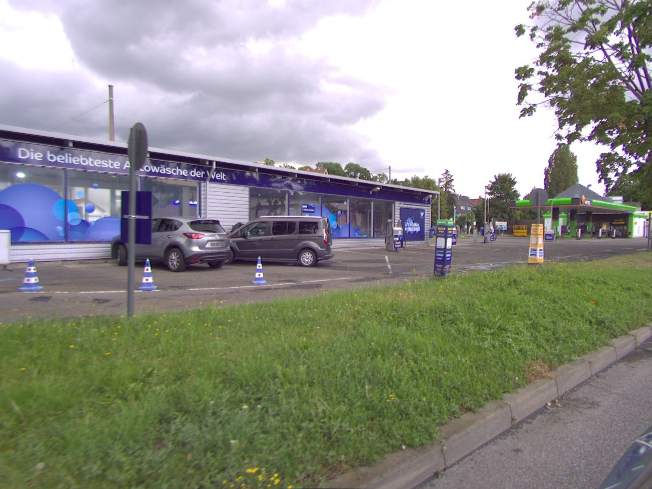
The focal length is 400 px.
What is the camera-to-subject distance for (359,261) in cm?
1704

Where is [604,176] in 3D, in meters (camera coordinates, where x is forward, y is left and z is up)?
(24.04, -16.51, 3.88)

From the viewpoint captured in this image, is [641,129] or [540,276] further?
[641,129]

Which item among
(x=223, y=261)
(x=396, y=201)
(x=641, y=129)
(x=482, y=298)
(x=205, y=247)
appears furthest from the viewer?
(x=396, y=201)

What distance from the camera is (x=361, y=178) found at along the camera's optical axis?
24.0 m

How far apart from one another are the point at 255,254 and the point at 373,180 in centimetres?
1223

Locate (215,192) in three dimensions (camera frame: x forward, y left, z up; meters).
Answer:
(17.69, 4.84, 2.19)

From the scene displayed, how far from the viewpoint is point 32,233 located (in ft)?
42.2

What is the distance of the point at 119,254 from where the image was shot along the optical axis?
13.3 meters

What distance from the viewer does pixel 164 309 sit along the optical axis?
6813 millimetres

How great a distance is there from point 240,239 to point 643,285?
11742mm

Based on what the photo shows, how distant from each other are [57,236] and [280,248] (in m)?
7.38

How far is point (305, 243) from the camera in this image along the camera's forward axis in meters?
14.6

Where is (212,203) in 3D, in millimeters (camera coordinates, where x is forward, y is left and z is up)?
(17605, 4929, 1697)

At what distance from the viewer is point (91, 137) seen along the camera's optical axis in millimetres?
13306

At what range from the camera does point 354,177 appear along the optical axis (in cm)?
2356

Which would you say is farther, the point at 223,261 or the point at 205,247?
the point at 223,261

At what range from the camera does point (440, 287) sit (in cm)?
790

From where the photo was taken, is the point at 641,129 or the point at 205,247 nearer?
the point at 205,247

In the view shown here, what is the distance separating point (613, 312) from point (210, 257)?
984cm

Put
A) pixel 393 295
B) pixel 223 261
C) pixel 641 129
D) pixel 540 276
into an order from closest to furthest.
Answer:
1. pixel 393 295
2. pixel 540 276
3. pixel 223 261
4. pixel 641 129

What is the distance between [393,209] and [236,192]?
1320 centimetres

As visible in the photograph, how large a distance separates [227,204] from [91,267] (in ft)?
22.0
